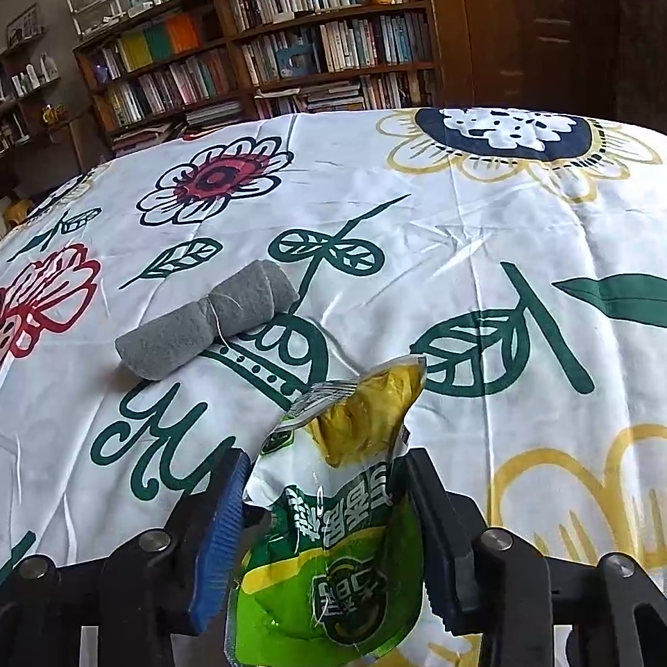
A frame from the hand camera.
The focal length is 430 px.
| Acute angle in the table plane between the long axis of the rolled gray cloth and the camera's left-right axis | 27 degrees |
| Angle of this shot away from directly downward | 45 degrees |
